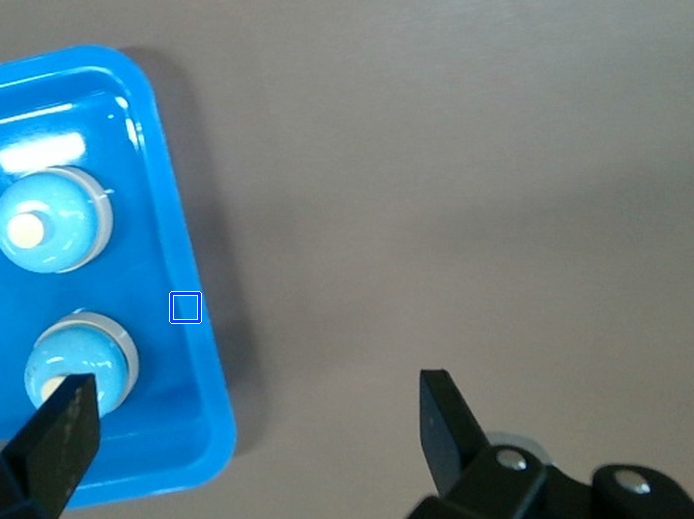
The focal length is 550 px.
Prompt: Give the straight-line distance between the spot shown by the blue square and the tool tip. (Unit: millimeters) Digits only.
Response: 155

